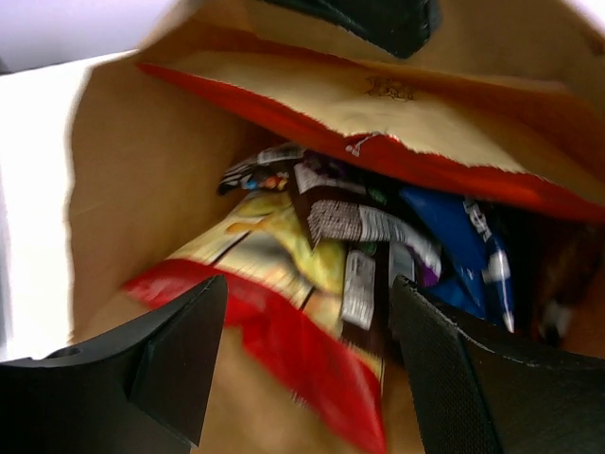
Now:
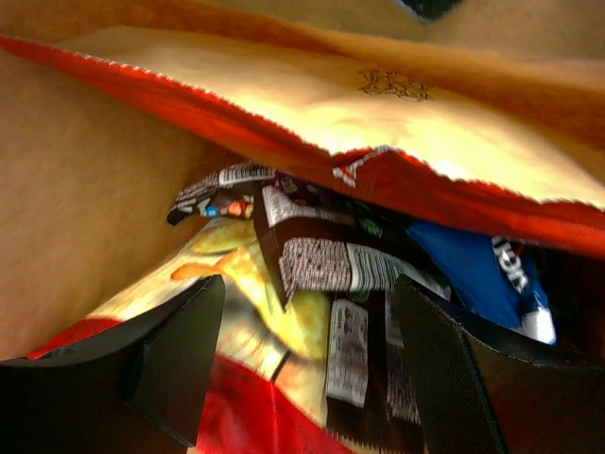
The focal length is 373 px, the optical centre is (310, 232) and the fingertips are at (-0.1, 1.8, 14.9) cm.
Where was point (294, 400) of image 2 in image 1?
[318, 323]
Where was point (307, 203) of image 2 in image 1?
[329, 176]
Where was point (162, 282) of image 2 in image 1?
[219, 235]
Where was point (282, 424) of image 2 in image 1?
[308, 341]
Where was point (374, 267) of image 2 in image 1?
[379, 223]
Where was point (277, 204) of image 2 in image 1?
[306, 177]
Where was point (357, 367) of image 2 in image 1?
[365, 301]
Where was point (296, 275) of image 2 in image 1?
[321, 227]
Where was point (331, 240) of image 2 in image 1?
[347, 202]
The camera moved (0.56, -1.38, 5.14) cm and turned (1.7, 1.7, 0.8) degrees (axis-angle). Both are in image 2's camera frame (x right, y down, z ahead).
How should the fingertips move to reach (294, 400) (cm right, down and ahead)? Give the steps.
Match in image 1: (318, 323)
Lens distortion: small
Corrected for the turn = (318, 323) rotated by (-1.7, -1.7, -0.8) degrees = (308, 335)
Disparity in y = 335 − 400 = -65 px
Pixels from centre = 335 − 232 = 103 px
Depth = (focal length × move down − pixels from centre × move ahead) ÷ disparity = (373 × (-1.38) − 103 × 5.14) ÷ (-65) = (-514.74 − 529.42) ÷ (-65) = -1044.16 ÷ (-65) = 16.1 cm
Right of the camera = (x − centre x) × depth ÷ focal length = (294 − 310) × 16.1 ÷ 373 = -0.7 cm
Down from the camera = (y − centre y) × depth ÷ focal length = (400 − 232) × 16.1 ÷ 373 = 7.3 cm
Offset = (right, down, depth) − fingertips = (-0.7, 7.3, 16.1) − (-0.1, 1.8, 14.9) = (-0.6, 5.5, 1.2) cm
Is that point where the fingertips would close? no
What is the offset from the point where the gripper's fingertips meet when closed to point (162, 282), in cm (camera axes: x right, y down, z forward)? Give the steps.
Match in image 1: (219, 235)
Lens distortion: small
Corrected for the turn = (219, 235) rotated by (-1.7, -1.7, -0.8) degrees = (207, 247)
Disparity in x = 207 − 162 = 45 px
Pixels from centre = 207 − 310 = -103 px
Depth = (focal length × move right − pixels from centre × move ahead) ÷ disparity = (373 × 0.56 − (-103) × 5.14) ÷ 45 = (208.88 − (-529.42)) ÷ 45 = 738.3 ÷ 45 = 16.4 cm
Right of the camera = (x − centre x) × depth ÷ focal length = (162 − 310) × 16.4 ÷ 373 = -6.5 cm
Down from the camera = (y − centre y) × depth ÷ focal length = (282 − 232) × 16.4 ÷ 373 = 2.2 cm
Offset = (right, down, depth) − fingertips = (-6.5, 2.2, 16.4) − (-0.1, 1.8, 14.9) = (-6.4, 0.4, 1.5) cm
Is that point where the fingertips would close? no
